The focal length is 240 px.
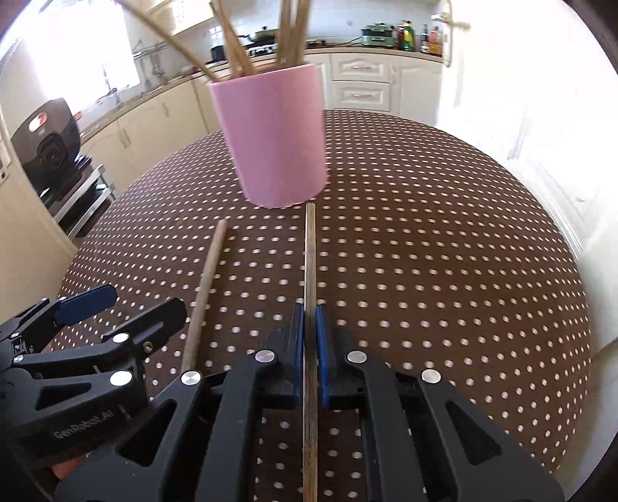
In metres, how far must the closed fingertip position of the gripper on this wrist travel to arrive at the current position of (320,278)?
0.030

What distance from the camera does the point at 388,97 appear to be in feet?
4.294

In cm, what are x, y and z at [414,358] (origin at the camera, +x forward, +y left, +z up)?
(11.1, -5.7, -5.8)

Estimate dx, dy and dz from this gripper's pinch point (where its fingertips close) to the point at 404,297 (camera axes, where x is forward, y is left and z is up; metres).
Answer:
(0.006, -0.057, 0.008)

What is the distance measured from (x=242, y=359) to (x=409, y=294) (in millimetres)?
106

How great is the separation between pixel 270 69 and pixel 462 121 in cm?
59.2

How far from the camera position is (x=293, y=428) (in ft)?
0.312

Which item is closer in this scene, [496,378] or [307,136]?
[496,378]

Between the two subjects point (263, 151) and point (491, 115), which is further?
point (491, 115)

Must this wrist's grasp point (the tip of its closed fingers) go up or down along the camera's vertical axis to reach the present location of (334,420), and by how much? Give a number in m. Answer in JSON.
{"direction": "down", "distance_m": 0.047}

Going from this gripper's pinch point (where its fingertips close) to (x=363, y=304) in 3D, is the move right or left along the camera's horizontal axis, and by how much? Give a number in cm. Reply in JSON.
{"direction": "right", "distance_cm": 3.1}

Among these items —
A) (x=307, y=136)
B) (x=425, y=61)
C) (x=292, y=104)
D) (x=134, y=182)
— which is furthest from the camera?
(x=425, y=61)

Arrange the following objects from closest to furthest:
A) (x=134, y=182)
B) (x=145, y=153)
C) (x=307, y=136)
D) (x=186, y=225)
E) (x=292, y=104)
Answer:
(x=292, y=104)
(x=307, y=136)
(x=186, y=225)
(x=134, y=182)
(x=145, y=153)

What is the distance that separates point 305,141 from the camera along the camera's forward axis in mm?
154

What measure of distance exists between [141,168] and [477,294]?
1790 mm

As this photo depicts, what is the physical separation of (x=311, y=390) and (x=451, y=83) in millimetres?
784

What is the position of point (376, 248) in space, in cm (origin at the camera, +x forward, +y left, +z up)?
(16.2, -4.7, 0.2)

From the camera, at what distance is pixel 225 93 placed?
126 mm

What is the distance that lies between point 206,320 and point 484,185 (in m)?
0.285

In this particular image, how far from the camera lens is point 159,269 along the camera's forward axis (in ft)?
0.561

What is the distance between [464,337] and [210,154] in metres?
0.341

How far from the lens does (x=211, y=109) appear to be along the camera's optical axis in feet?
5.435

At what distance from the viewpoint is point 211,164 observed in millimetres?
268

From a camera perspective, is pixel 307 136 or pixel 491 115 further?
pixel 491 115

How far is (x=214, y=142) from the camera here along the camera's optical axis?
0.314m

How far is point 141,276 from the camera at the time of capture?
16.7cm

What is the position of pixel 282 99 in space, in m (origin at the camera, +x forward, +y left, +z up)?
(0.125, 0.017, 0.094)
